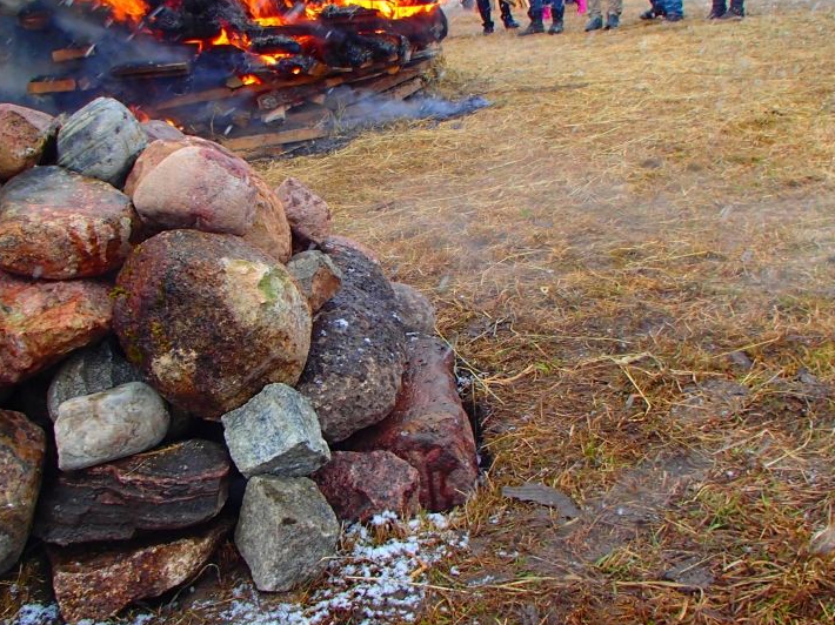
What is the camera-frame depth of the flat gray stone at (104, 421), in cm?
227.5
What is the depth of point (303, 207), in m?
3.084
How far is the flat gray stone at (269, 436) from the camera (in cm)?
232.4
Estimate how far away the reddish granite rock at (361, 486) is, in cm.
241.2
